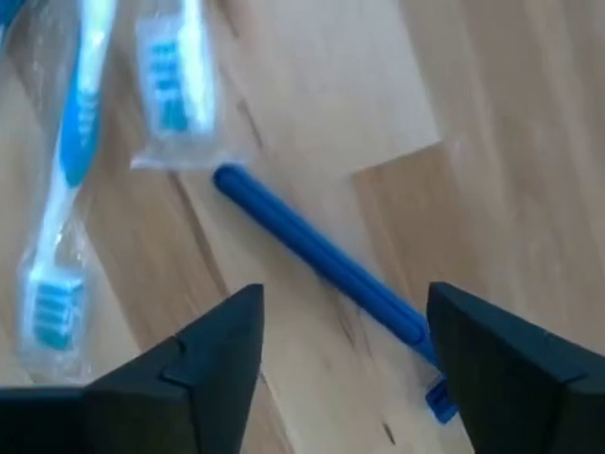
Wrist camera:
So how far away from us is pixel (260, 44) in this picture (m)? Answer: ~0.128 m
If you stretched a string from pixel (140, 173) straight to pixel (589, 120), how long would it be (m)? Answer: ~0.141 m
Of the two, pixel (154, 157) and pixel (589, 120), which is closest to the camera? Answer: Pixel (589, 120)
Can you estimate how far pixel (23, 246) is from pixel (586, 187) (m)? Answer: ~0.192 m
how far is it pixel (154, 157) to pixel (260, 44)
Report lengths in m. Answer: ~0.051 m
